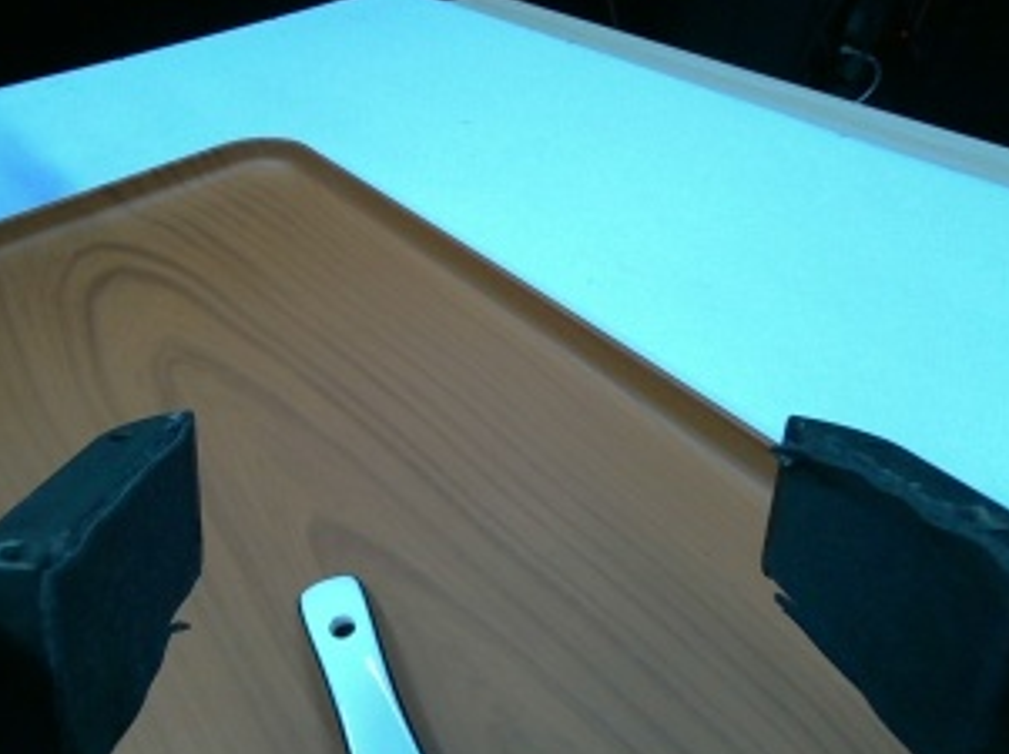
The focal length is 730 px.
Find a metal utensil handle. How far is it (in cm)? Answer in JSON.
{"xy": [373, 705], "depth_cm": 16.5}
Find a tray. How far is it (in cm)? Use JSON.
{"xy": [454, 454], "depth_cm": 23.1}
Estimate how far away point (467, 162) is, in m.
0.379
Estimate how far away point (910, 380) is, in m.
0.247
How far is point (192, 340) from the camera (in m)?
0.281
